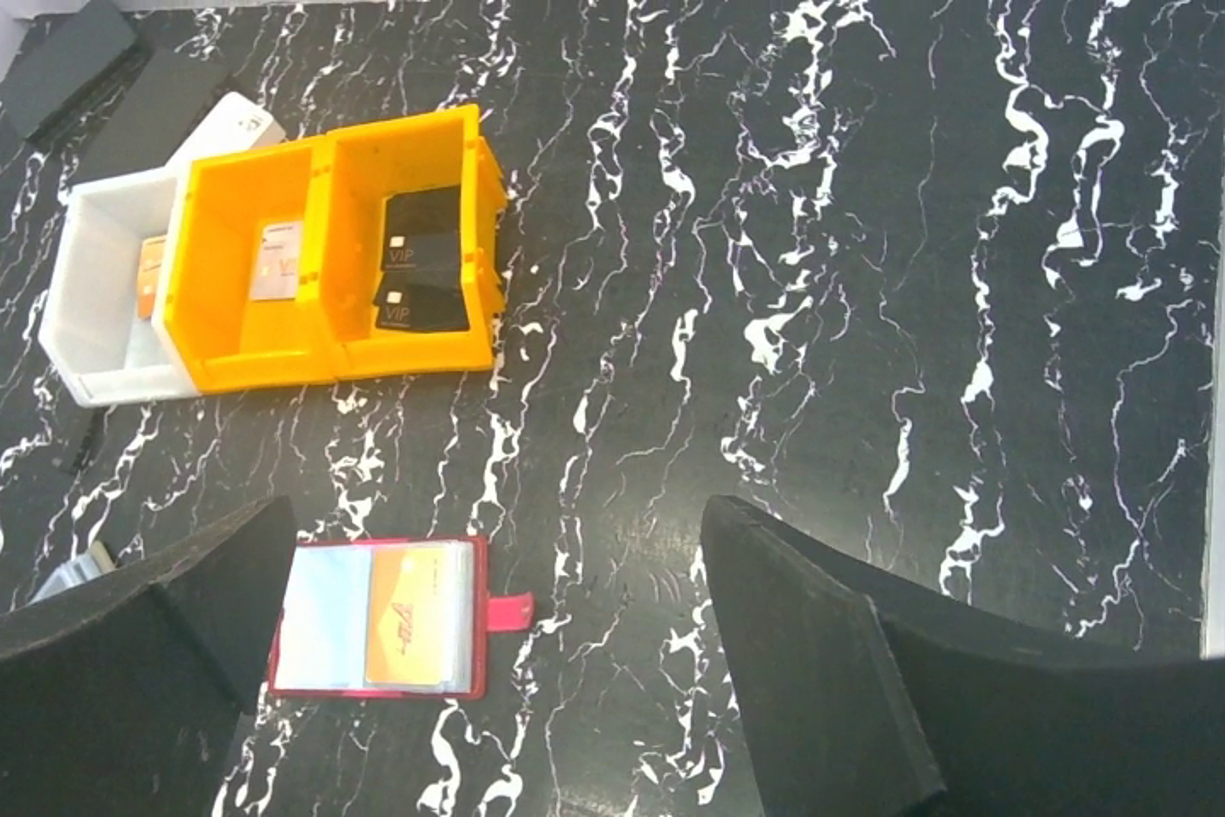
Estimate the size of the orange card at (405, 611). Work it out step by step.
Actual size ≈ 8.5 cm
Opposite edges: (404, 683), (406, 548)
Size in pixels = √((406 - 404)² + (683 - 548)²) = 135 px
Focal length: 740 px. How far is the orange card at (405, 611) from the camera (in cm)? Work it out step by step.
Distance = focal length · actual size / size in pixels = 740 · 8.5 / 135 = 46.6 cm
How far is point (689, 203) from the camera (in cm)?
53.0
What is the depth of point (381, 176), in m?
0.576
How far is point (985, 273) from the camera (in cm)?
45.5
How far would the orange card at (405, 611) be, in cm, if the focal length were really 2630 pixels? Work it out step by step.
Distance = focal length · actual size / size in pixels = 2630 · 8.5 / 135 = 165.6 cm
